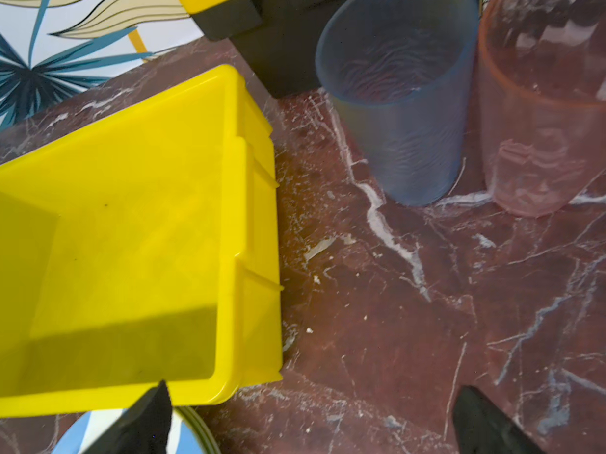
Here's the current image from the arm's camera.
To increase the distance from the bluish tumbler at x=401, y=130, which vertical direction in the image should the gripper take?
Down
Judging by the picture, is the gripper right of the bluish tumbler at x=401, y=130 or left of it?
Left
